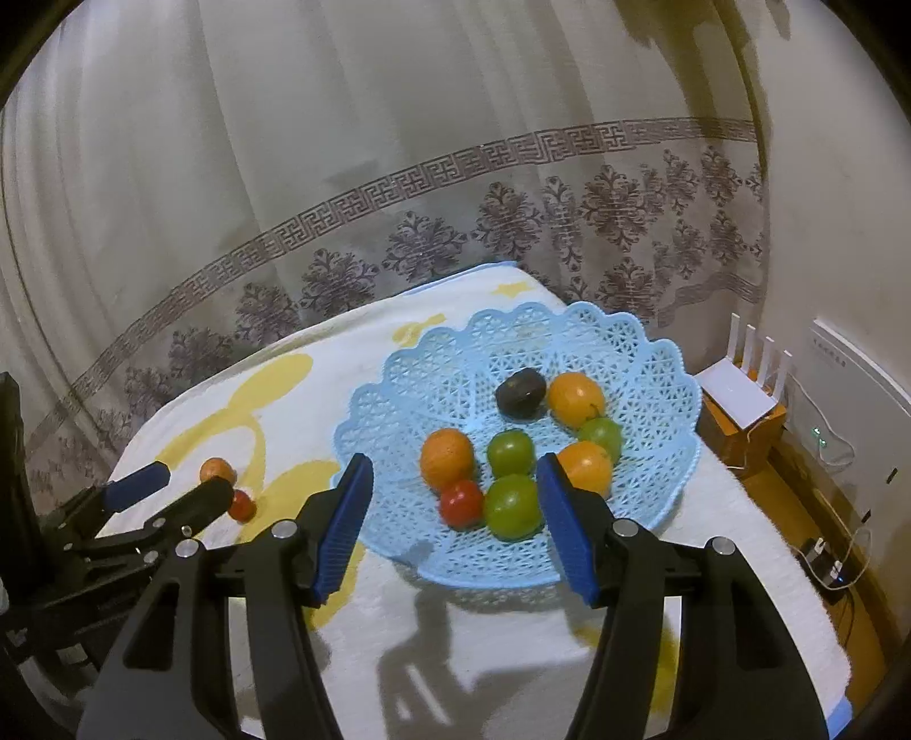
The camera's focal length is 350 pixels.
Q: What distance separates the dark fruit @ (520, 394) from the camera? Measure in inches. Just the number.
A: 9.5
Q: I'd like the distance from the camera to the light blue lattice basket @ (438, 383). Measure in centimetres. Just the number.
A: 27.6
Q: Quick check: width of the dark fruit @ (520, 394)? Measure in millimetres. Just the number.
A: 31
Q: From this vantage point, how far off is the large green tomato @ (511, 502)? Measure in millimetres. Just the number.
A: 167
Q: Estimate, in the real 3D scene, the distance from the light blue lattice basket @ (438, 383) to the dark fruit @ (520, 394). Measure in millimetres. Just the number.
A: 69
